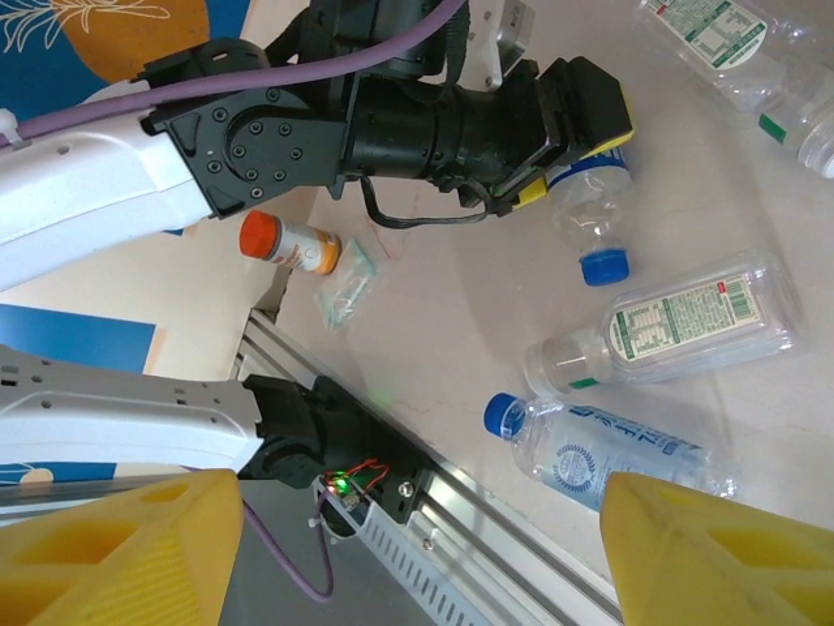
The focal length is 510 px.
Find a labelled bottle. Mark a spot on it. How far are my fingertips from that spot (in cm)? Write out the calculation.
Where the fingertips would meet: at (421, 496), depth ≈ 9.4 cm
Labelled bottle: at (727, 313), depth ≈ 26.5 cm
Ahead = object depth − fingertip depth = 26.5 − 9.4 = 17.1 cm
Right of the fingertips ≈ 16.2 cm
Down from the fingertips ≈ -3.3 cm
Straight-line distance = √(ahead² + right² + down²) = √(17.1² + 16.2² + (-3.3)²) = 23.8 cm
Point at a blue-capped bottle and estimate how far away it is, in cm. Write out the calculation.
Location: (568, 446)
Opposite edges: (590, 507), (622, 417)
Size in pixels = √((622 − 590)² + (507 − 417)²) = 96 px
Physical size ≈ 5.7 cm
Distance = focal length × physical size ÷ size in pixels = 510 × 5.7 ÷ 96 = 30.3 cm
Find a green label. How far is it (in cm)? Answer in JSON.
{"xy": [765, 123], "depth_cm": 28.7}
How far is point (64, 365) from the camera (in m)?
0.327
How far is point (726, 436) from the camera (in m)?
0.307
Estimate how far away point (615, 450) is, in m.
0.298
